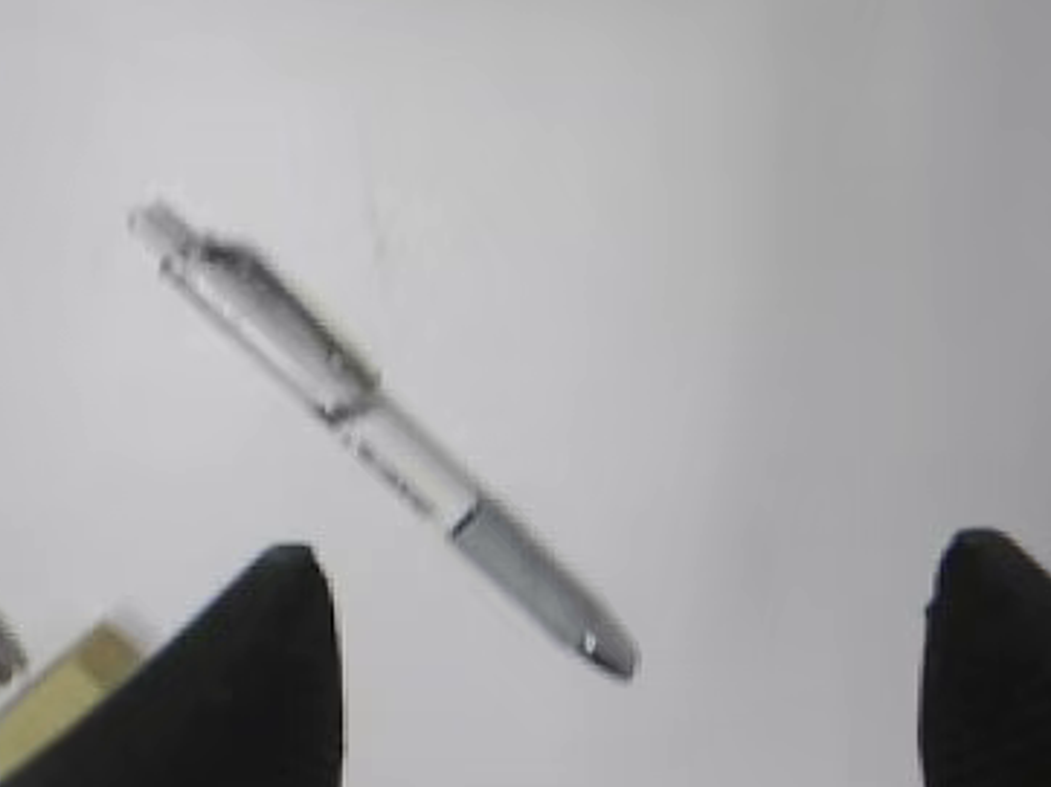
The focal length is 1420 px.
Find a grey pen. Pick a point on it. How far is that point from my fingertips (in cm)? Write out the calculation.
Where the fingertips would meet: at (643, 655), depth ≈ 12.1 cm
Grey pen: at (233, 286), depth ≈ 29.0 cm
Ahead = object depth - fingertip depth = 29.0 - 12.1 = 16.9 cm
Right of the fingertips ≈ -8.5 cm
Down from the fingertips ≈ -4.0 cm
Straight-line distance = √(ahead² + right² + down²) = √(16.9² + (-8.5)² + (-4.0)²) = 19.3 cm
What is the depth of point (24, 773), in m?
0.084
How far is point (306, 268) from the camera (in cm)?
29.6
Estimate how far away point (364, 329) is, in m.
0.300
